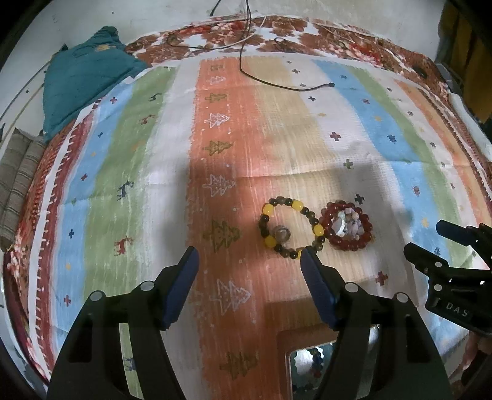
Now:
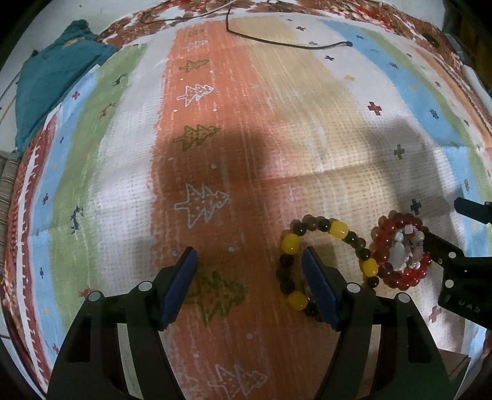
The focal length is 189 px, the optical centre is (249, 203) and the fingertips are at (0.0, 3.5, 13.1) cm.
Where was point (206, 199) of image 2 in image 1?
[221, 183]
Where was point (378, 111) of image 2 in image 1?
[338, 138]
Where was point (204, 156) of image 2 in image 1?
[222, 159]
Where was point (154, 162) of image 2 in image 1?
[191, 159]
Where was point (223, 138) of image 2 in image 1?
[234, 150]
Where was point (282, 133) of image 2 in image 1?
[269, 150]
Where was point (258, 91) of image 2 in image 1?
[257, 122]
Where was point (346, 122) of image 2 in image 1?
[311, 144]
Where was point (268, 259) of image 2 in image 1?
[254, 216]
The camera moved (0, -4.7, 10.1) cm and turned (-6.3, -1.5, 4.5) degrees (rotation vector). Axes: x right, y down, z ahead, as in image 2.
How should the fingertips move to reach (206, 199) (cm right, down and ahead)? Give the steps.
Same point in image 1: (221, 183)
Lens distortion: small
Corrected for the turn = (221, 183) rotated by (6.3, 1.5, -4.5) degrees = (223, 164)
Parallax in y = 164 - 199 = -35 px
Pixels from centre = 164 - 203 = -39 px
Depth = (focal length × move down - pixels from centre × move ahead) / parallax = (189 × (-4.7) - (-39) × 10.1) / (-35) = (-888.3 - (-393.9)) / (-35) = -494.4 / (-35) = 14.1 cm
Right of the camera = (x - centre x) × depth / focal length = (206 - 249) × 14.1 / 189 = -3.2 cm
Down from the camera = (y - centre y) × depth / focal length = (199 - 203) × 14.1 / 189 = -0.3 cm
From the fingertips = (right, down, depth) - fingertips = (-3.2, -0.3, 14.1) - (0.0, 3.5, 13.1) = (-3.2, -3.8, 1.0) cm
Between the fingers? no
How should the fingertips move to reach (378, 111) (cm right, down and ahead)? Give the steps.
Same point in image 1: (338, 138)
Lens distortion: too large to triangulate
Depth by eye ≈ 15.6 cm
Right of the camera ≈ 14.5 cm
Down from the camera ≈ -10.2 cm
From the fingertips = (right, down, depth) - fingertips = (14.5, -10.2, 15.6) - (0.0, 3.5, 13.1) = (14.5, -13.7, 2.5) cm
Between the fingers? no
